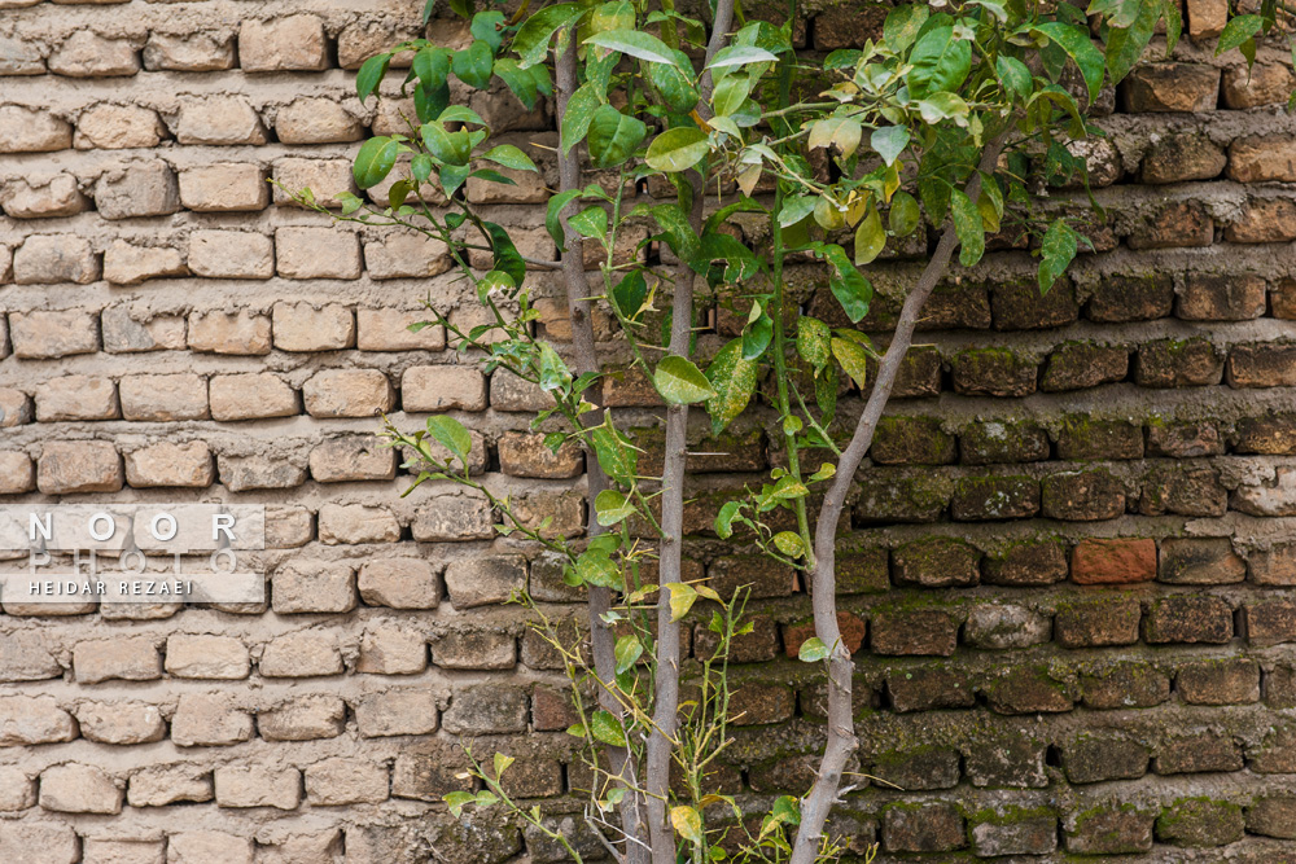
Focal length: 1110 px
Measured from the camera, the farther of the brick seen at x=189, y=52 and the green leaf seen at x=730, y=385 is the brick.
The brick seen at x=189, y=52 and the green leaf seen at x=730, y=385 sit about 0.7 m from each other.
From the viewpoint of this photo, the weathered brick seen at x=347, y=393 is 1.3 m away.
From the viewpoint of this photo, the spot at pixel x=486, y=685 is 1.3 m away.
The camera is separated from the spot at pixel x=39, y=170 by 1.3 m.
